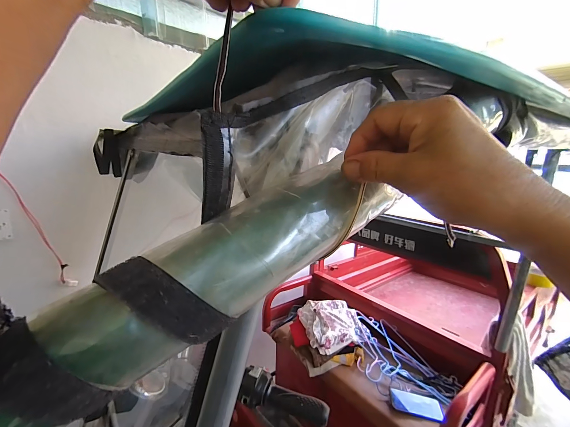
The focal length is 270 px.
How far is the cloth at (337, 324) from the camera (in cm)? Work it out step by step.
Opposite edges: (309, 300), (333, 354)
Physical size ~ 25.9 cm
Size in the image = sqrt((333 - 309)**2 + (354 - 300)**2) = 59 px
Distance from the camera = focal length * physical size / size in the image = 270 * 25.9 / 59 = 118.5 cm
